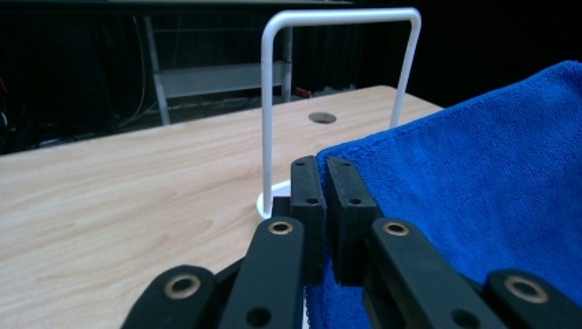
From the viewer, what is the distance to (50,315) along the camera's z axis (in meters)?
0.215

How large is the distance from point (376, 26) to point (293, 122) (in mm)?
1196

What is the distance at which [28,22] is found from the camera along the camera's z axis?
1283mm

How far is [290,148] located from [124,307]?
27.6 cm

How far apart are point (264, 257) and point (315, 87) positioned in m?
2.556

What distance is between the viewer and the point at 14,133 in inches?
55.09

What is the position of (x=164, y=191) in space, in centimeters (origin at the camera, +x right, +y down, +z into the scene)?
(-14.4, 3.0, 33.7)

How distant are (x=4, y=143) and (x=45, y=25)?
0.548 meters

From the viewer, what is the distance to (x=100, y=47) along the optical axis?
1.630 meters

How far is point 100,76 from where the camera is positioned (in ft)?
4.253

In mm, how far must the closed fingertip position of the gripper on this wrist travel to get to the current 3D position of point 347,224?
38

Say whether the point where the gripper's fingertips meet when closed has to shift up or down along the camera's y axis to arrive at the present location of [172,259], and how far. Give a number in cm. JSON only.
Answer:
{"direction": "down", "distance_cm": 7.6}

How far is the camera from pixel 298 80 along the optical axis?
2411 mm

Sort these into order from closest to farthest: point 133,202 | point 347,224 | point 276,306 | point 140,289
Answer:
point 276,306 < point 347,224 < point 140,289 < point 133,202

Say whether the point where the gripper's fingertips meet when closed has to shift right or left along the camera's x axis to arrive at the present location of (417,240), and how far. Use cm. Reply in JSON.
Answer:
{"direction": "right", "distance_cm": 1.9}

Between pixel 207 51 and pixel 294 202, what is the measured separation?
6.758 ft

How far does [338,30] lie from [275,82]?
2.926 feet

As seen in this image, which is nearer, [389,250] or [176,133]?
[389,250]

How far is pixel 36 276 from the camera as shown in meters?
0.240

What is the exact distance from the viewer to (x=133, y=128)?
5.864 feet

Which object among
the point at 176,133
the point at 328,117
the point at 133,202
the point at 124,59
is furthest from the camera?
the point at 124,59

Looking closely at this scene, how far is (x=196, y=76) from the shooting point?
1618 mm

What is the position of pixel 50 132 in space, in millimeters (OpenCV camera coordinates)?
(-1373, -186, 1681)

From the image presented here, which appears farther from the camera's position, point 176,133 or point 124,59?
point 124,59

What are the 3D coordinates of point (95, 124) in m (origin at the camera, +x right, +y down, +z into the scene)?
(-0.962, -0.201, 1.451)

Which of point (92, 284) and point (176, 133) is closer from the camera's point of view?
point (92, 284)

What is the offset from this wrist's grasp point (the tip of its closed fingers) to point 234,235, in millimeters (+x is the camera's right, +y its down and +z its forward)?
(-65, 61, 175)
